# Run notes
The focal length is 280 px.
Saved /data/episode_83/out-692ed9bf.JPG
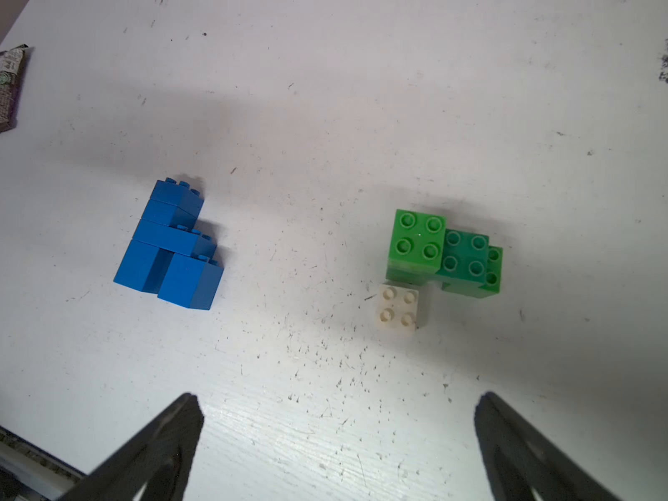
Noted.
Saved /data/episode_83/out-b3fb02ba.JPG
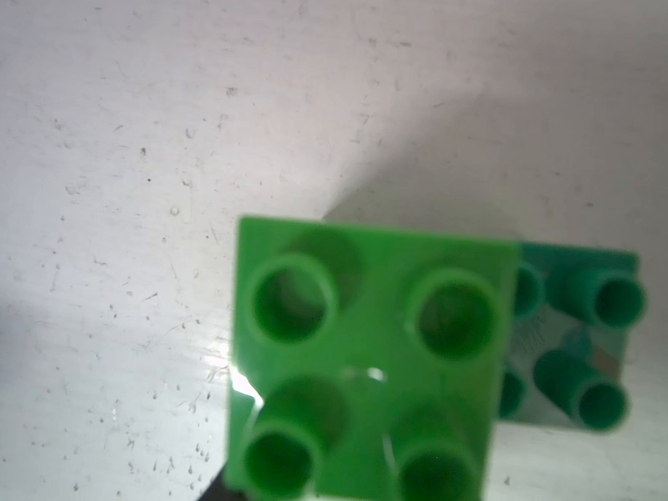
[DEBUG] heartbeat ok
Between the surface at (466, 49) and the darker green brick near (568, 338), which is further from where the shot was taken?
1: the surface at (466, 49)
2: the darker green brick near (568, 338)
1
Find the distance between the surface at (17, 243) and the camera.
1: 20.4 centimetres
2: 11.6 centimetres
2
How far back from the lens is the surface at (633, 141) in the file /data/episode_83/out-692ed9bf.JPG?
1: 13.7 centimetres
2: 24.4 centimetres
2
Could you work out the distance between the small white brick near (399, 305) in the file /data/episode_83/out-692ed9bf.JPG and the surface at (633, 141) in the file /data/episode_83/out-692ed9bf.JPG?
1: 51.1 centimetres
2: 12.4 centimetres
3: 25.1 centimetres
3
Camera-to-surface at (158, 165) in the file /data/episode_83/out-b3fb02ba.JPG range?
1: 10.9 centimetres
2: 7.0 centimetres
1
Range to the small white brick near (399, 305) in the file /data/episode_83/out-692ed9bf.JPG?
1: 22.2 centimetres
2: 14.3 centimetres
1
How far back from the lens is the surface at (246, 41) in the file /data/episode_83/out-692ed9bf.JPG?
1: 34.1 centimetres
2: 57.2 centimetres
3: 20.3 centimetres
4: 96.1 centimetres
1
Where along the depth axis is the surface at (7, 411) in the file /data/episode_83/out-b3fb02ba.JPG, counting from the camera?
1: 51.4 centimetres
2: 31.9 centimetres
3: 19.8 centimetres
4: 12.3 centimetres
4
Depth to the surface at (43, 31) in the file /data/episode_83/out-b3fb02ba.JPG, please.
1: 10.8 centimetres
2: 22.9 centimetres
1
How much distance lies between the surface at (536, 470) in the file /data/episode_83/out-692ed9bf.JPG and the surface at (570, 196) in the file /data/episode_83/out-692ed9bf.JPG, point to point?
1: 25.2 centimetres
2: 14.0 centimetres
1
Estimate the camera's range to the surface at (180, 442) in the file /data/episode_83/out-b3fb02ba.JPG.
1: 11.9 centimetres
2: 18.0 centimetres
1
